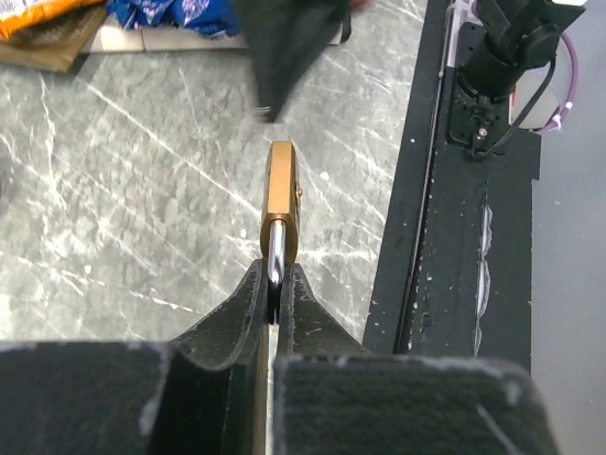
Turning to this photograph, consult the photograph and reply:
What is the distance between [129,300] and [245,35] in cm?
25.1

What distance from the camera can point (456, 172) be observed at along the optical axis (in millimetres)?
476

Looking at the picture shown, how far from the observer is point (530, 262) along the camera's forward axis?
1.450 feet

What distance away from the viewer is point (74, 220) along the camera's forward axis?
15.63 inches

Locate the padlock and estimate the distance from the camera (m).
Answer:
(280, 203), 0.132 m

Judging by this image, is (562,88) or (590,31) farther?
(590,31)

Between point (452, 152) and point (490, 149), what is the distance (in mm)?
42

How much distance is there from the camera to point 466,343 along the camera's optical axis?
1.311ft

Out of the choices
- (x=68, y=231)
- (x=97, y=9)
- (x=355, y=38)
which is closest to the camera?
(x=68, y=231)

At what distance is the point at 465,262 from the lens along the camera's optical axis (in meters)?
0.43

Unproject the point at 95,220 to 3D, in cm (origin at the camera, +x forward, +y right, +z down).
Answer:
(40.0, -19.4, -0.6)

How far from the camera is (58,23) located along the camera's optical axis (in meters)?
0.44

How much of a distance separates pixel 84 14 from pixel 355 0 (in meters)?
0.34

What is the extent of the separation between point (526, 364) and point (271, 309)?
0.38m

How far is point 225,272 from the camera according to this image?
0.40 meters

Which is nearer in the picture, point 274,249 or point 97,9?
point 274,249

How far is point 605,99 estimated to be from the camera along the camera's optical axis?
554mm

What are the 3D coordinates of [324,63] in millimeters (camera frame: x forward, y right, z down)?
(517, 26, -198)
